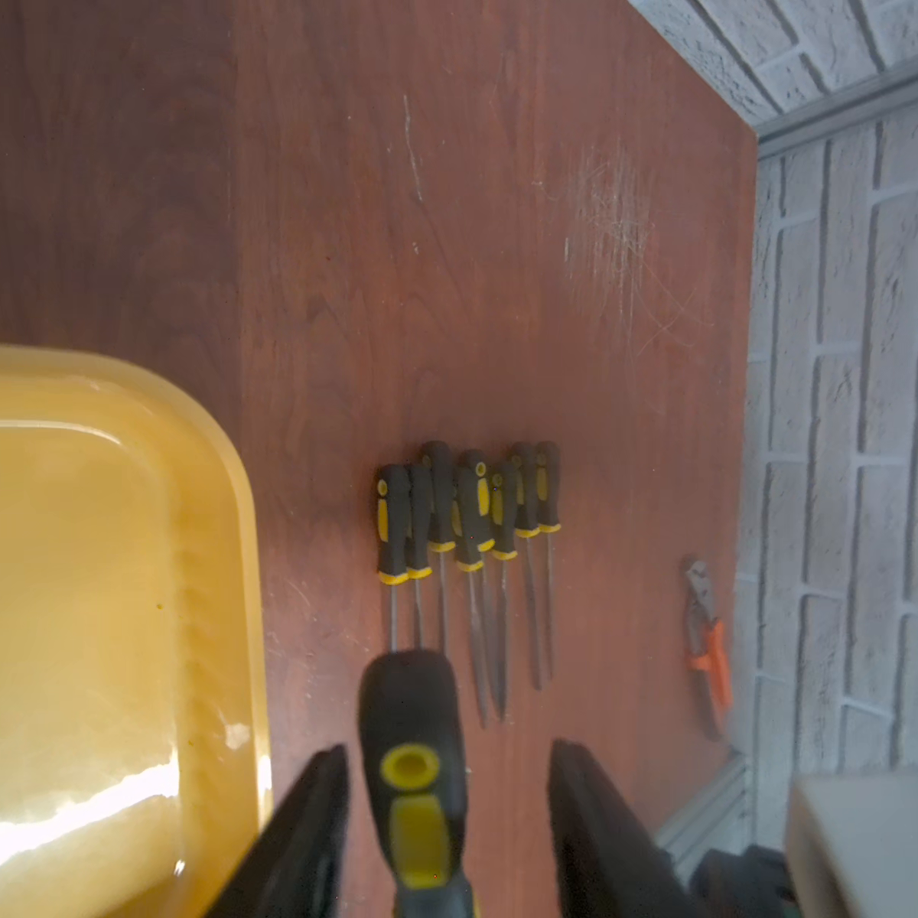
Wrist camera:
Query: Exercise: find the lateral displacement from the fingertips to the shallow yellow plastic storage box at (74, 655).
Result: Left by 14.9 centimetres
Query: What's the remaining forward stroke to the shallow yellow plastic storage box at (74, 655)?
Result: 8.7 centimetres
